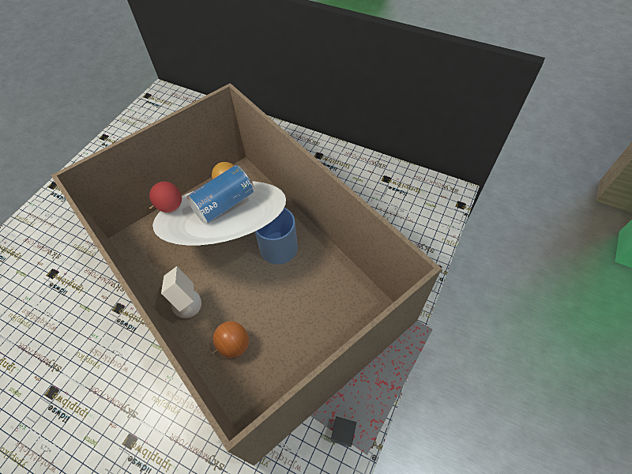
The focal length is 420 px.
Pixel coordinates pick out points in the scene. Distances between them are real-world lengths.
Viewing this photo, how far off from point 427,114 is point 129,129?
795 mm

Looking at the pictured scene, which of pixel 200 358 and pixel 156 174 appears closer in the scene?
pixel 200 358

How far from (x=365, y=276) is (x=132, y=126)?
778 millimetres

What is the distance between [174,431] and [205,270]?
32.0 cm

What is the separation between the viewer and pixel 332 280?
2.935ft

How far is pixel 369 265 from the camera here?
85.7 cm

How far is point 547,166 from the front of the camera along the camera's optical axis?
6.867 ft

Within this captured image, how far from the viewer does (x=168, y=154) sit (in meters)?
0.923

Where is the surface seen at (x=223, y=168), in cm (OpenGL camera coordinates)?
(-19.8, 14.6, -90.1)

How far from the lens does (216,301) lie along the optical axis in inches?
34.45

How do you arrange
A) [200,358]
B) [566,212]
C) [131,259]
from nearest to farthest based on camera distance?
[200,358], [131,259], [566,212]

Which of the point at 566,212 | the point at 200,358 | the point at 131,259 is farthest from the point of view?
the point at 566,212

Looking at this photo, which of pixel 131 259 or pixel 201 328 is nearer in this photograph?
pixel 201 328

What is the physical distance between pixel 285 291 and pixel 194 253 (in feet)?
0.742

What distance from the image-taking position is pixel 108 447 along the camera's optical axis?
0.735 meters

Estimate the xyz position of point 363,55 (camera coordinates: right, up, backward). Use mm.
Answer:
(103, 389, -905)

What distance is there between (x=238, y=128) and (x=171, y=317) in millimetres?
463

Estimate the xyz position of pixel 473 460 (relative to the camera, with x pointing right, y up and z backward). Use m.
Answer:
(0.527, -0.747, -1.411)

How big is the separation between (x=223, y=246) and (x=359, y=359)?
411mm

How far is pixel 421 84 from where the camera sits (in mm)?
895

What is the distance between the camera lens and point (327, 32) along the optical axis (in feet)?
2.958

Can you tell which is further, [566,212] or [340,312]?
[566,212]

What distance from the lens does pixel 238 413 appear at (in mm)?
756
